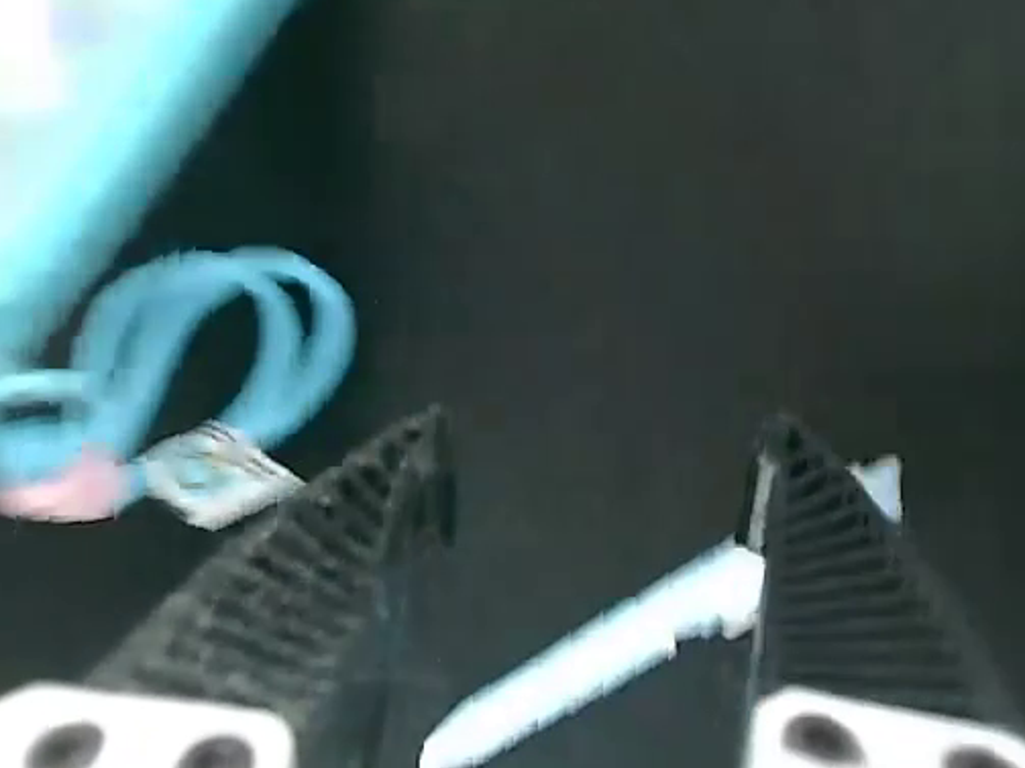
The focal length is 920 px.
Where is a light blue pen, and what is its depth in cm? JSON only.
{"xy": [620, 650], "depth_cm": 24.5}
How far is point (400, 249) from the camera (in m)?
0.250
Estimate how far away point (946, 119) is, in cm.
25.3
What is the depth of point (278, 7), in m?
0.251
